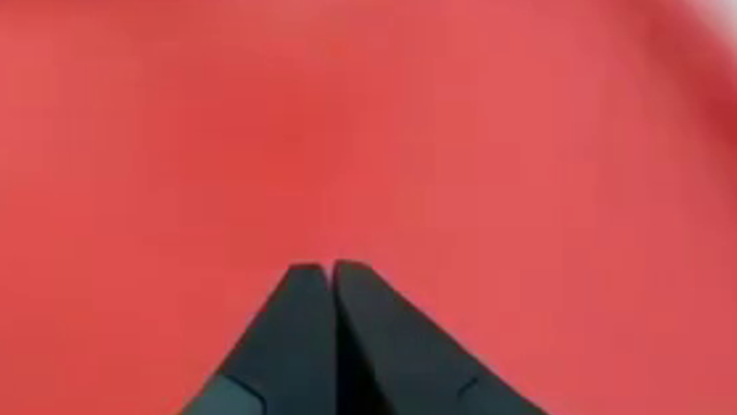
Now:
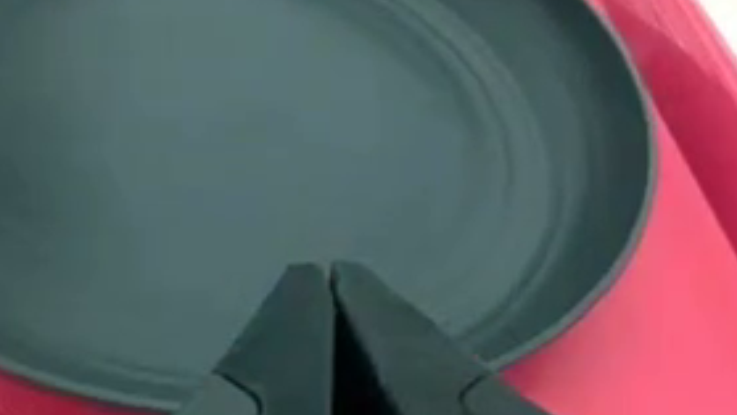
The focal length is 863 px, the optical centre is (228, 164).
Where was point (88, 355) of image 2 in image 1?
out of view
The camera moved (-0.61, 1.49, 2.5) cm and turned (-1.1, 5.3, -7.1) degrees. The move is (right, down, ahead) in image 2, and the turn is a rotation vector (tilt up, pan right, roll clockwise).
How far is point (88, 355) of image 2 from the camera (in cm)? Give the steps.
In image 1: out of view, so can't triangulate
Depth ≈ 20.6 cm
